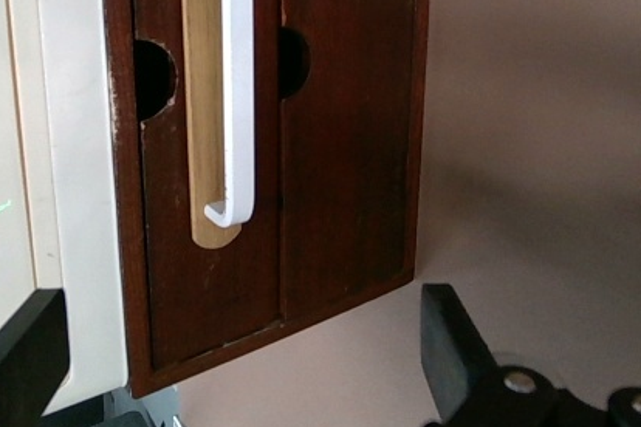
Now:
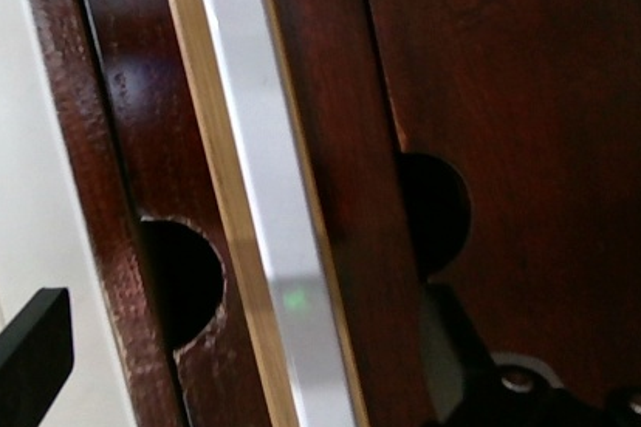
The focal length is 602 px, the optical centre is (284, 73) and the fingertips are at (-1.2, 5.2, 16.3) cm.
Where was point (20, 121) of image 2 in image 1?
out of view
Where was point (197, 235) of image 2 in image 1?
[166, 54]
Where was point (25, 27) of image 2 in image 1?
out of view
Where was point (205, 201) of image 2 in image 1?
[175, 34]
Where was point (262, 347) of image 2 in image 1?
[194, 126]
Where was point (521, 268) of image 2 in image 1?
[328, 103]
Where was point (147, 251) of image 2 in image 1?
[135, 58]
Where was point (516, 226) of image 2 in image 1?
[330, 80]
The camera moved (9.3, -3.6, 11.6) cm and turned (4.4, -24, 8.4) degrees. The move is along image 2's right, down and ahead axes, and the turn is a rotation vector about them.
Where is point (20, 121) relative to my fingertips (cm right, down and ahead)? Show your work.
Same point in image 1: out of view, so can't triangulate
Estimated depth: about 16.7 cm
Right of the camera = (x - centre x) * depth / focal length = (20 - 284) * 16.7 / 602 = -7.3 cm
Down from the camera = (y - centre y) * depth / focal length = (121 - 73) * 16.7 / 602 = 1.3 cm
Offset = (right, down, depth) - fingertips = (-7.3, 1.3, 16.7) - (-1.2, 5.2, 16.3) = (-6.1, -3.9, 0.4) cm
Between the fingers? no
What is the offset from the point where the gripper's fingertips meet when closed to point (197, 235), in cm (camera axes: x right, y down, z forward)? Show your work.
Same point in image 1: (166, 54)
Lens distortion: small
With the camera's turn undone = (166, 54) rotated by (-4.4, 24, -8.4) degrees = (423, 100)
Shift in x = 423 - 197 = 226 px
Pixels from centre = 423 - 284 = 139 px
Depth = (focal length * move right - pixels from centre * move ahead) / shift = (602 * 9.3 - 139 * 11.6) / 226 = (5598.6 - 1612.4) / 226 = 3986.2 / 226 = 17.6 cm
Right of the camera = (x - centre x) * depth / focal length = (197 - 284) * 17.6 / 602 = -2.5 cm
Down from the camera = (y - centre y) * depth / focal length = (235 - 73) * 17.6 / 602 = 4.7 cm
Offset = (right, down, depth) - fingertips = (-2.5, 4.7, 17.6) - (-1.2, 5.2, 16.3) = (-1.3, -0.5, 1.3) cm
Between the fingers? maybe
